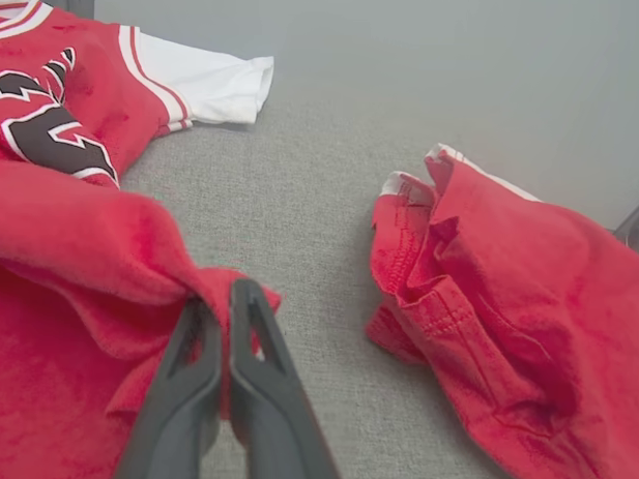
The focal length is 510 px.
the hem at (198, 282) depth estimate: 3.7 inches.
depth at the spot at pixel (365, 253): 11.6 inches.
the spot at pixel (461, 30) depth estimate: 28.4 inches.
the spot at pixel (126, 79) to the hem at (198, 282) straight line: 10.2 inches.
